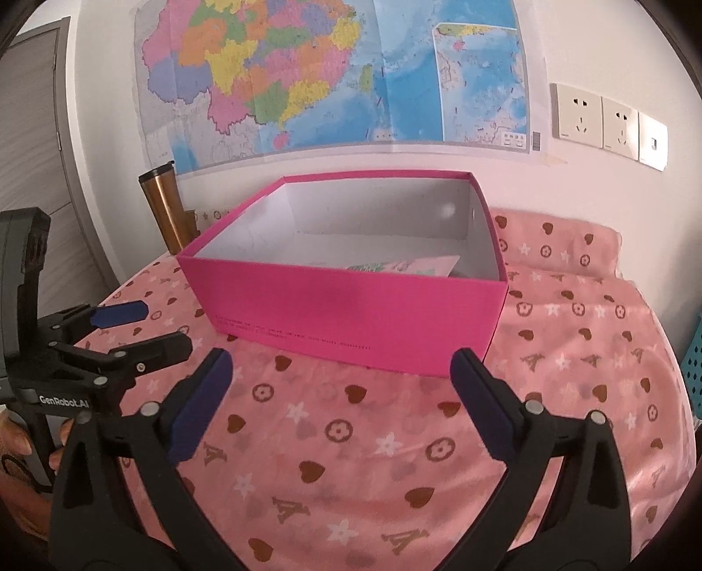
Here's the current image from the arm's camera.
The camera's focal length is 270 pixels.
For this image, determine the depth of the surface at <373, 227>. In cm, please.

41.7 cm

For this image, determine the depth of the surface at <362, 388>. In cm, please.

21.5 cm

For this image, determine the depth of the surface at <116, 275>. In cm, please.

111.8 cm

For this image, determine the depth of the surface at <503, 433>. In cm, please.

5.9 cm

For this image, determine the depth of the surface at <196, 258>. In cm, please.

22.6 cm

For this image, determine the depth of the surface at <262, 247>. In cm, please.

38.3 cm

